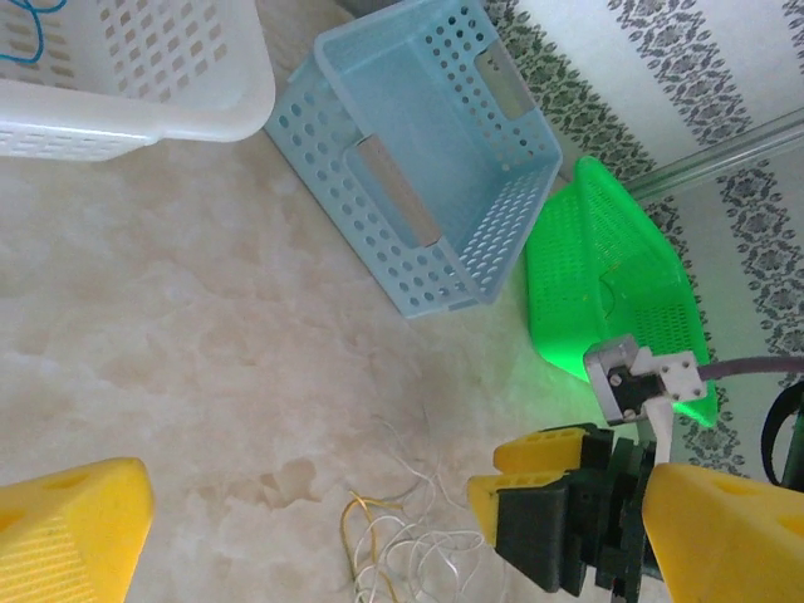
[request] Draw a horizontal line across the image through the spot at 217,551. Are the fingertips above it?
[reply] yes
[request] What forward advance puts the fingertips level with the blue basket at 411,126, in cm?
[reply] 44.8 centimetres
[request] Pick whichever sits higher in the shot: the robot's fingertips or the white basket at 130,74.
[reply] the white basket at 130,74
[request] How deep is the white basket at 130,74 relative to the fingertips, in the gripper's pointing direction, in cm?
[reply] 21.1 centimetres
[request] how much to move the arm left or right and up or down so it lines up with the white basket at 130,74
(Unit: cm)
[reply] 14.0 centimetres to the left / 6.8 centimetres up
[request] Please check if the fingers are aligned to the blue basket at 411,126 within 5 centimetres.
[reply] yes
